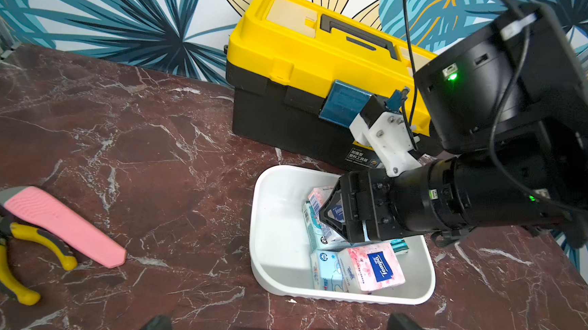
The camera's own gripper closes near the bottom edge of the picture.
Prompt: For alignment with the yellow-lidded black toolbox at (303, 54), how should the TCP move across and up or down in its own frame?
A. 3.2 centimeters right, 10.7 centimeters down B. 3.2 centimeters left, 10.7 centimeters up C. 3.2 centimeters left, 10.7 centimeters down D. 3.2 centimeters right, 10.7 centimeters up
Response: D. 3.2 centimeters right, 10.7 centimeters up

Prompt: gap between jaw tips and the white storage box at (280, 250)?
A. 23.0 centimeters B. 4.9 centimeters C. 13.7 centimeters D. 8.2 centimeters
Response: A. 23.0 centimeters

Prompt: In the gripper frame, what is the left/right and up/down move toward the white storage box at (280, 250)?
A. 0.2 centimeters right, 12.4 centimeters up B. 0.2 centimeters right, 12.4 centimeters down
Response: B. 0.2 centimeters right, 12.4 centimeters down

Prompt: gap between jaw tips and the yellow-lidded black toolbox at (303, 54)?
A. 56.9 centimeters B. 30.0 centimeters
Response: B. 30.0 centimeters

